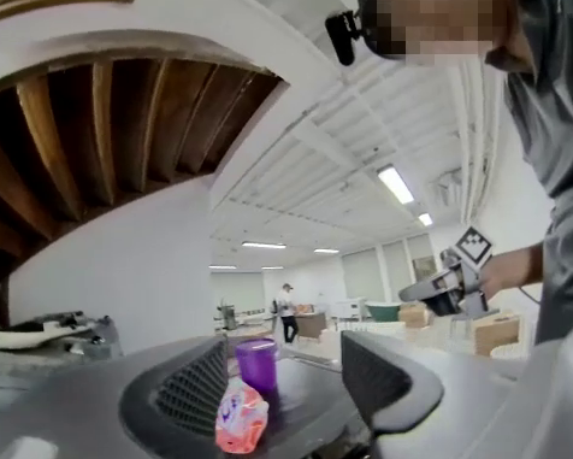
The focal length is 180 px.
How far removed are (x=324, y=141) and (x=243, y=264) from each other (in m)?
4.917

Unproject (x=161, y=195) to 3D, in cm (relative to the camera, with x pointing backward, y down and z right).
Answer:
(-143.1, -32.0, -110.8)

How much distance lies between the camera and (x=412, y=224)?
4240mm

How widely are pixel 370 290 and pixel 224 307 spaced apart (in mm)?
4911

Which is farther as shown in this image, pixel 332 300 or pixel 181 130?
pixel 332 300

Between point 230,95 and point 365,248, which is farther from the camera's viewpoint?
point 365,248

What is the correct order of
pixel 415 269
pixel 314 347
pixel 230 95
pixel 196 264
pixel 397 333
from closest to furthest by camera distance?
1. pixel 230 95
2. pixel 196 264
3. pixel 397 333
4. pixel 314 347
5. pixel 415 269

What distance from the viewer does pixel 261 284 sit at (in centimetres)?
659.8

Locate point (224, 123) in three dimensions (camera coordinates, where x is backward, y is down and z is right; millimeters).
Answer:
(-1342, -872, -496)

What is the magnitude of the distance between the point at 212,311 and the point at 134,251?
846 millimetres

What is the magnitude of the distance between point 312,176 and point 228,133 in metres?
1.207

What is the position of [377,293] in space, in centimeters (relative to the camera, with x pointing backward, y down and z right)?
(-538.0, 205.5, 300.3)

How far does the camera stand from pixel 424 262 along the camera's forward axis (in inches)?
181.99

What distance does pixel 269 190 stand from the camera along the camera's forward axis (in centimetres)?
252.7

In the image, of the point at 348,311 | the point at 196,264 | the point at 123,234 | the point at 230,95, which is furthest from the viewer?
the point at 348,311

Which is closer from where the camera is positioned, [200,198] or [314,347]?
[200,198]

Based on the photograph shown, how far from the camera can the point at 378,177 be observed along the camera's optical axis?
88.54 inches

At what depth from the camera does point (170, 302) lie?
1239 millimetres

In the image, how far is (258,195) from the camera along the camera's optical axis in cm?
262.4

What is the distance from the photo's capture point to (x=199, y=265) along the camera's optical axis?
1.523 meters

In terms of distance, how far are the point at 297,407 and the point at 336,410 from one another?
0.115 meters

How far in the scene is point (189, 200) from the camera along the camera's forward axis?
161.9 cm

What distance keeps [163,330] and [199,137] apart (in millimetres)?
1532
